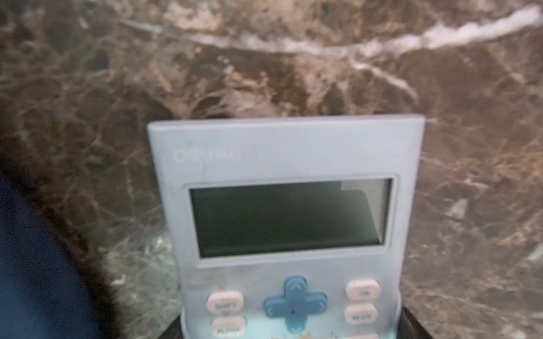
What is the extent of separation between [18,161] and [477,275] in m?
0.184

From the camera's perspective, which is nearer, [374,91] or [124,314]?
[374,91]

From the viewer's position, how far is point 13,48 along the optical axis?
7.5 centimetres

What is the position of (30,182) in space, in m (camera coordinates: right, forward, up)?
(-0.083, 0.088, -0.004)

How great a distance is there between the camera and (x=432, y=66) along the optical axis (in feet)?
0.238

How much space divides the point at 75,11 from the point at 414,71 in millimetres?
104

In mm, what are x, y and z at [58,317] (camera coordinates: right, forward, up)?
(-73, 87, -48)

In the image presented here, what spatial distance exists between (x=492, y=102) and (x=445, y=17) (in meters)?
0.033

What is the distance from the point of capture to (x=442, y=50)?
7.1 centimetres

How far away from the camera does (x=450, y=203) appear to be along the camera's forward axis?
0.087 m

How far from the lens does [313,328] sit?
76mm

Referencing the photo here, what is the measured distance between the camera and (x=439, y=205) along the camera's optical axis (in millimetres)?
87

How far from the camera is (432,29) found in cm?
6.9

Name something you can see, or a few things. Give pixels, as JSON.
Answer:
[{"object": "pale grey-blue calculator", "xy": [290, 212]}]

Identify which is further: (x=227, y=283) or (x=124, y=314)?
(x=124, y=314)

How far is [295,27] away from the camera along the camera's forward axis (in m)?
0.071

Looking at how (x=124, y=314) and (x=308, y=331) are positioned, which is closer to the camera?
(x=308, y=331)

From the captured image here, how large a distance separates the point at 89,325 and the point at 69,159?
0.198 ft
